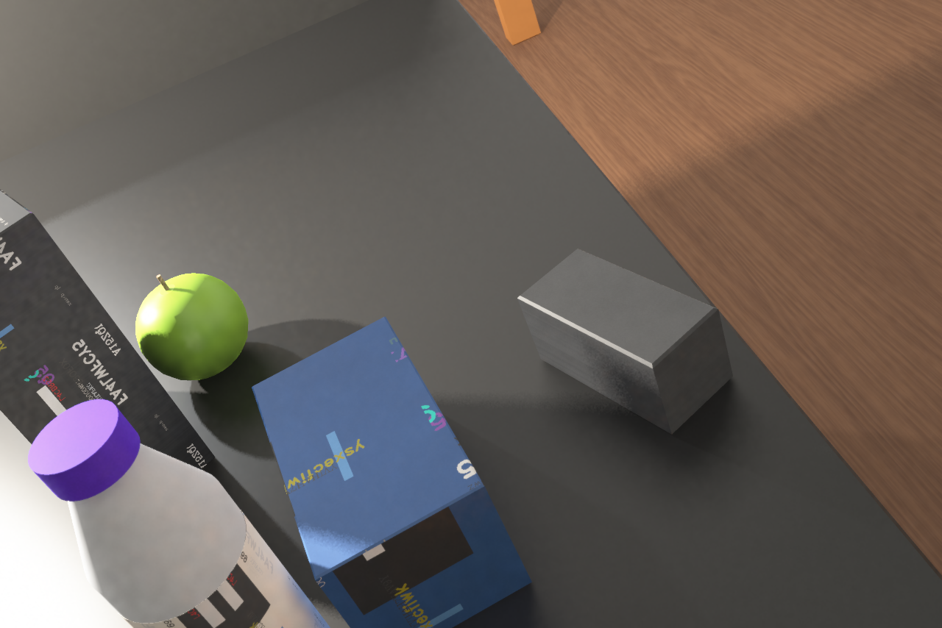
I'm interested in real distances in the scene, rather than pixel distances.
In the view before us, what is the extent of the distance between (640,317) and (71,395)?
26.6cm

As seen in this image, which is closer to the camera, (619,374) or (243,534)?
(243,534)

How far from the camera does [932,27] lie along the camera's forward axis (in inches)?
73.71

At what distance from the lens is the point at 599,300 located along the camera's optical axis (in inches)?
17.41

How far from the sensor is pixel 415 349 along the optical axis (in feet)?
1.741

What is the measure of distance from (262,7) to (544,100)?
50.32 inches

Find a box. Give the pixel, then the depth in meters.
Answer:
(384, 489), 0.369 meters

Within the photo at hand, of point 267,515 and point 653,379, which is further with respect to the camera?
point 267,515

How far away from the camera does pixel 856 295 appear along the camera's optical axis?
141.0cm

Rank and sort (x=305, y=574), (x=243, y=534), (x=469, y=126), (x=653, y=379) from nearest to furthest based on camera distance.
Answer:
1. (x=243, y=534)
2. (x=653, y=379)
3. (x=305, y=574)
4. (x=469, y=126)

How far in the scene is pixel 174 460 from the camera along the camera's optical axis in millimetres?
321

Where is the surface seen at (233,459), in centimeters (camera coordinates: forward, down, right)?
(51.1, 7.7, -12.5)

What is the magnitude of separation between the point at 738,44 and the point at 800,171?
0.514 metres

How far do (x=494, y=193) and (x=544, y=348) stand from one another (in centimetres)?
17.5

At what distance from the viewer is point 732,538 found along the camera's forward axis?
14.94 inches

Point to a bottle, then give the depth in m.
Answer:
(162, 531), 0.303 m

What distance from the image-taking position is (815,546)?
36.6cm

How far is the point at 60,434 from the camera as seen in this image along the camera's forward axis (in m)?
0.299

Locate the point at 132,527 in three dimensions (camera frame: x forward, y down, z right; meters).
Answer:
(0.299, 0.066, -0.105)
